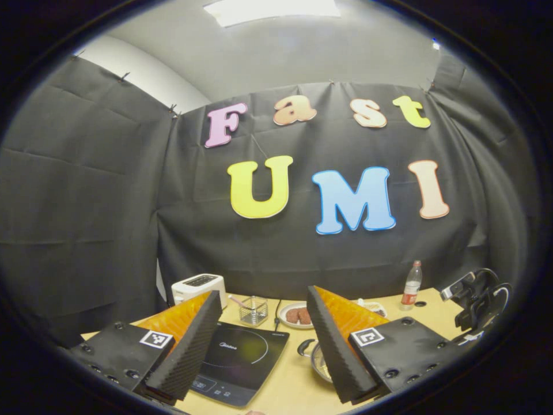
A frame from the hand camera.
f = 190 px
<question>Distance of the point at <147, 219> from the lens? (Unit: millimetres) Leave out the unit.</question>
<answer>927</answer>
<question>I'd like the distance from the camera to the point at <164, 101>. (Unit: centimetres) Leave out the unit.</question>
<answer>144</answer>
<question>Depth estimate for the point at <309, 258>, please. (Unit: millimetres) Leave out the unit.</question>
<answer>816</answer>
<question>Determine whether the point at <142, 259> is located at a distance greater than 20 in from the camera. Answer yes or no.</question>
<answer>yes</answer>
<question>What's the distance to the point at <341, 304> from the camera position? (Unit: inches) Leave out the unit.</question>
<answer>4</answer>
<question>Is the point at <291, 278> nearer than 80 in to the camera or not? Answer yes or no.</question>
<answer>yes</answer>
